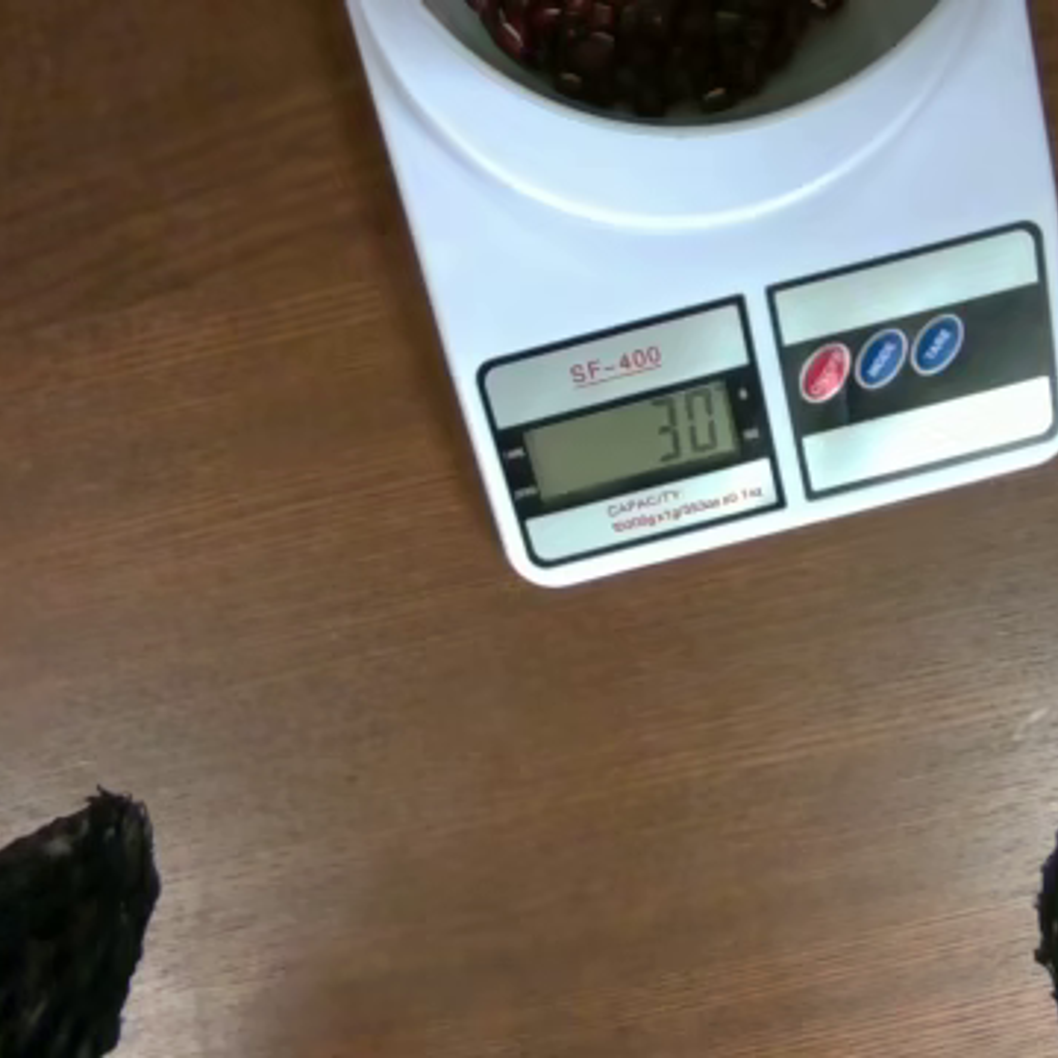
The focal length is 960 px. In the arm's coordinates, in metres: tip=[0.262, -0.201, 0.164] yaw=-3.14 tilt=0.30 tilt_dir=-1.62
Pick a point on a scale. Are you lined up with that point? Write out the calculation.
Scale: at (747, 289)
Where the gripper would land: (601, 567)
Offset right in the picture ≈ 0.035 m
Offset up in the picture ≈ 0.071 m
Picture right, in the arm's axes = (cos(yaw), sin(yaw)) = (cos(-3.14), sin(-3.14)) = (-1.000, -0.002)
Picture up, in the arm's axes = (-sin(yaw), cos(yaw)) = (0.002, -1.000)
Move = offset right × picture right + offset up × picture up = 0.035 × (-1.000, -0.002) + 0.071 × (0.002, -1.000) = (-0.035, -0.071) m
Goal = tip + move = (0.262, -0.201) + (-0.035, -0.071) = (0.227, -0.272) m
Length of the move = √((-0.035)² + (-0.071)²) = 0.079 m
Lined up (within 0.02 m)? 0.079 ≥ 0.02, so no
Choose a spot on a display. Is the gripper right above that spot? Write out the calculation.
Display: at (668, 430)
Where the gripper would land: (601, 567)
Offset right in the picture ≈ 0.017 m
Offset up in the picture ≈ 0.036 m
Picture right, in the arm's axes = (cos(yaw), sin(yaw)) = (cos(-3.14), sin(-3.14)) = (-1.000, -0.002)
Picture up, in the arm's axes = (-sin(yaw), cos(yaw)) = (0.002, -1.000)
Move = offset right × picture right + offset up × picture up = 0.017 × (-1.000, -0.002) + 0.036 × (0.002, -1.000) = (-0.017, -0.036) m
Goal = tip + move = (0.262, -0.201) + (-0.017, -0.036) = (0.245, -0.237) m
Length of the move = √((-0.017)² + (-0.036)²) = 0.040 m
Lined up (within 0.02 m)? 0.040 ≥ 0.02, so no
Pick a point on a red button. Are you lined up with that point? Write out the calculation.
Red button: at (827, 368)
Where the gripper would land: (601, 567)
Offset right in the picture ≈ 0.056 m
Offset up in the picture ≈ 0.053 m
Picture right, in the arm's axes = (cos(yaw), sin(yaw)) = (cos(-3.14), sin(-3.14)) = (-1.000, -0.002)
Picture up, in the arm's axes = (-sin(yaw), cos(yaw)) = (0.002, -1.000)
Move = offset right × picture right + offset up × picture up = 0.056 × (-1.000, -0.002) + 0.053 × (0.002, -1.000) = (-0.056, -0.053) m
Goal = tip + move = (0.262, -0.201) + (-0.056, -0.053) = (0.206, -0.254) m
Length of the move = √((-0.056)² + (-0.053)²) = 0.077 m
Lined up (within 0.02 m)? 0.077 ≥ 0.02, so no
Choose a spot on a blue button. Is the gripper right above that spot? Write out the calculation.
Blue button: at (944, 336)
Where the gripper would land: (601, 567)
Offset right in the picture ≈ 0.085 m
Offset up in the picture ≈ 0.061 m
Picture right, in the arm's axes = (cos(yaw), sin(yaw)) = (cos(-3.14), sin(-3.14)) = (-1.000, -0.002)
Picture up, in the arm's axes = (-sin(yaw), cos(yaw)) = (0.002, -1.000)
Move = offset right × picture right + offset up × picture up = 0.085 × (-1.000, -0.002) + 0.061 × (0.002, -1.000) = (-0.085, -0.061) m
Goal = tip + move = (0.262, -0.201) + (-0.085, -0.061) = (0.177, -0.262) m
Length of the move = √((-0.085)² + (-0.061)²) = 0.105 m
Lined up (within 0.02 m)? 0.105 ≥ 0.02, so no
